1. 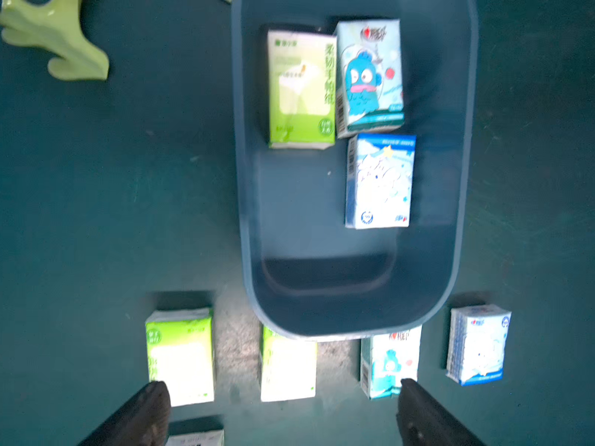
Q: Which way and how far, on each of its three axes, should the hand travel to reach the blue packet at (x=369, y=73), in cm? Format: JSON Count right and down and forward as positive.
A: {"right_cm": 6.5, "down_cm": -10.6, "forward_cm": 16.1}
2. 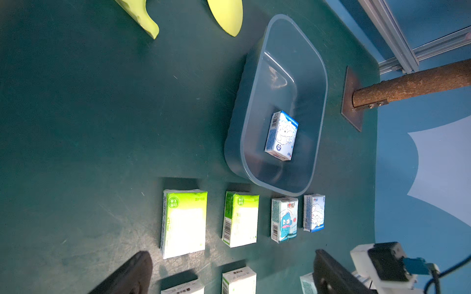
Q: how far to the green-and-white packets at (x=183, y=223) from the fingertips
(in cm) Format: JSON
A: {"result_cm": 12.0}
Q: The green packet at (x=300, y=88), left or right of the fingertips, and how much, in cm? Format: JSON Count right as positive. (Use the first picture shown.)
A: {"right_cm": 1.2}
